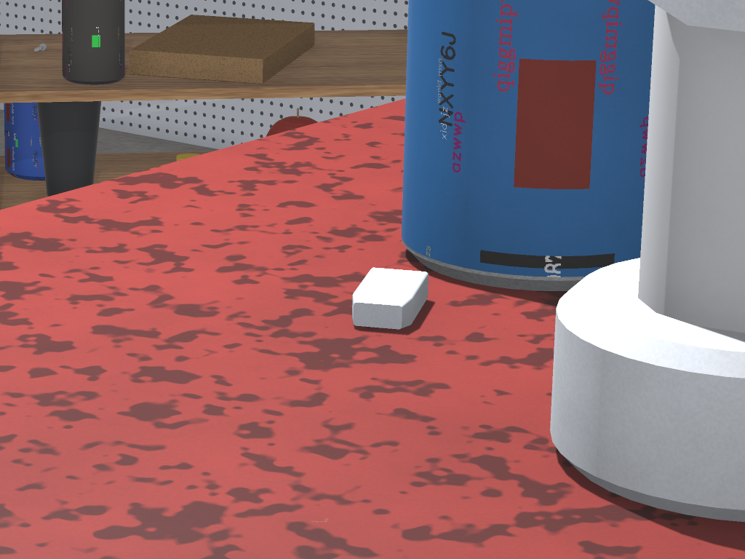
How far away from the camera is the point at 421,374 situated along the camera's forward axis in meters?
0.57

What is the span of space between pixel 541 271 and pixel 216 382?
109 mm

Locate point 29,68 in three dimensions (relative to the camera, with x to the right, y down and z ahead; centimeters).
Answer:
(-37.2, -22.9, 267.7)

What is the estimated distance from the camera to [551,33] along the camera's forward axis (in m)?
0.61

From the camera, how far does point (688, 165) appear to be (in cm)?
48.7

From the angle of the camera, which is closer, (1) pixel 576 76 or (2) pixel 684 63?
(2) pixel 684 63

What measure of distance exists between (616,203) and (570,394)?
0.448 feet

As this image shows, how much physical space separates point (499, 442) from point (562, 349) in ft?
0.10

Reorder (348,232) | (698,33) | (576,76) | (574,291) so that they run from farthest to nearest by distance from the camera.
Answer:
(348,232) → (576,76) → (574,291) → (698,33)

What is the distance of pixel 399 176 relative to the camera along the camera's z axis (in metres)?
0.75

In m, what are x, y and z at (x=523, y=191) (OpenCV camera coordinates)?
(0.038, -0.022, 0.626)

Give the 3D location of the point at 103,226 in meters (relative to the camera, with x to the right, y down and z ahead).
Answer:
(-0.075, -0.015, 0.688)

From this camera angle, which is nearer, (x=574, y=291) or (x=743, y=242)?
(x=743, y=242)

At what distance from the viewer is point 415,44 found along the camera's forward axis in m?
0.64

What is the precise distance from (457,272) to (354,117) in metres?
0.20

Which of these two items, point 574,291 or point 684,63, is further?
point 574,291

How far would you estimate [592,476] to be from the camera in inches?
19.67

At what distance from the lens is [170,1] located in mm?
4243

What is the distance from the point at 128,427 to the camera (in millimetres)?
530

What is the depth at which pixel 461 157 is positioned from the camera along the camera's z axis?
631mm

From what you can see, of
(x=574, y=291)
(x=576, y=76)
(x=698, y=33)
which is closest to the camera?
(x=698, y=33)

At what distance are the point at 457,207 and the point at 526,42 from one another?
48 millimetres

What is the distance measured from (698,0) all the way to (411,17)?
0.19 m
